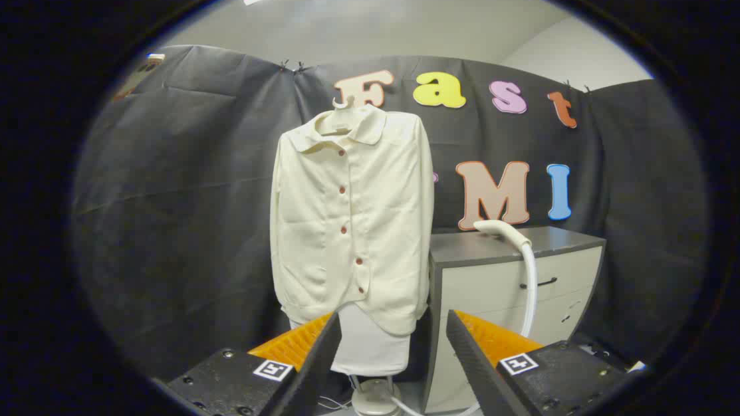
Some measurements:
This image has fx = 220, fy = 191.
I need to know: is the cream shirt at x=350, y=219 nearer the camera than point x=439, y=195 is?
yes
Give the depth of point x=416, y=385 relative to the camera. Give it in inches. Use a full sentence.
In this image, the depth of point x=416, y=385 is roughly 24 inches.
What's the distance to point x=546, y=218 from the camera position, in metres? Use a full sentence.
Relative to the camera, point x=546, y=218 sits at a depth of 0.75 metres.
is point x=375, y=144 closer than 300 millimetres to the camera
no
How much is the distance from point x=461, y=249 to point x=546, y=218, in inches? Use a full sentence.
Taking depth into account, point x=461, y=249 and point x=546, y=218 are 25 inches apart.
